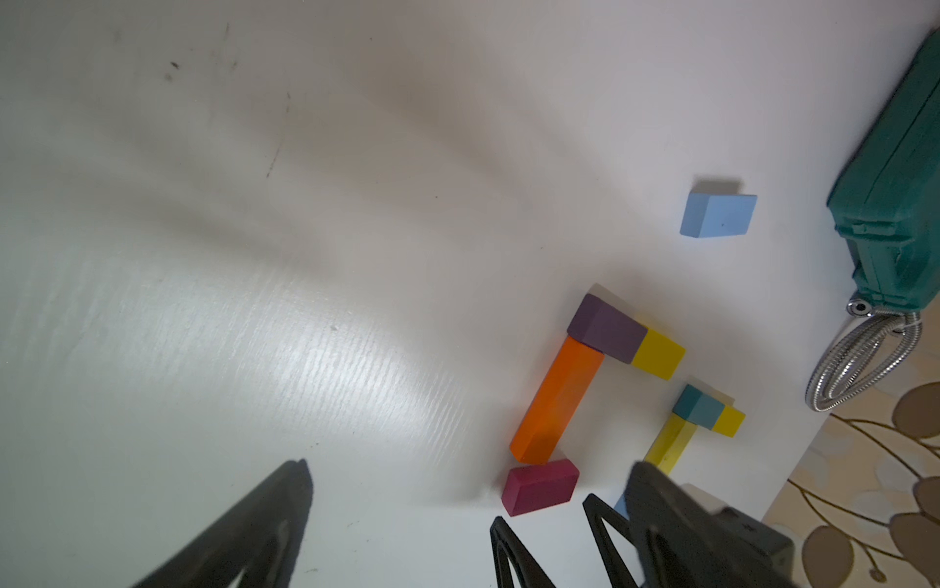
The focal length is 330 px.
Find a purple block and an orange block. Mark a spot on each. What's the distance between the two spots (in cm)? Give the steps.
Purple block: at (602, 327), depth ≈ 22.0 cm
Orange block: at (569, 376), depth ≈ 22.3 cm
Offset in the image plane ≈ 3.8 cm
Depth offset = 22.3 - 22.0 = 0.3 cm
Total distance = √(offset in the image plane² + depth offset²) = √(3.8² + 0.3²) = 3.8 cm
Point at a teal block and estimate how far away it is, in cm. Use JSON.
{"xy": [696, 407], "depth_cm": 31.3}
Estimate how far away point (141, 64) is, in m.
0.108
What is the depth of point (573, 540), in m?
0.321
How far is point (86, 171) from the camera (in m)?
0.110
